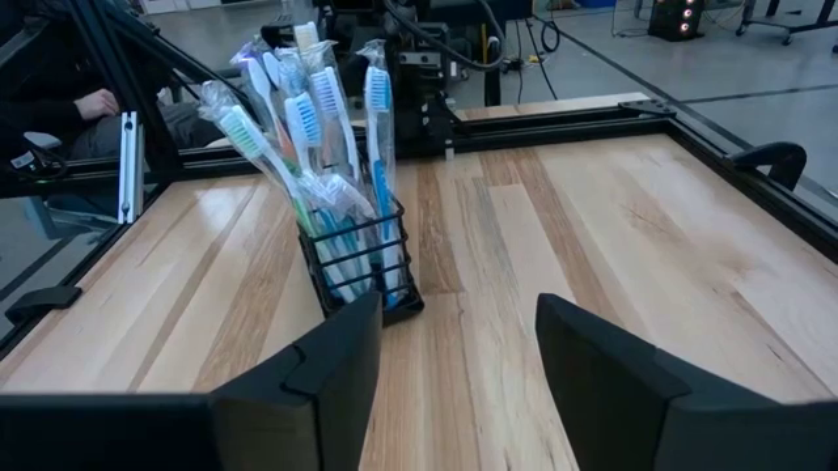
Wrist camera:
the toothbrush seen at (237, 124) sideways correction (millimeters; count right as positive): -118
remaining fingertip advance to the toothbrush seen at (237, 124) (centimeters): 16
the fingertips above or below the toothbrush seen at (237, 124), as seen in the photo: below
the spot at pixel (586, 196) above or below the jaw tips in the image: above
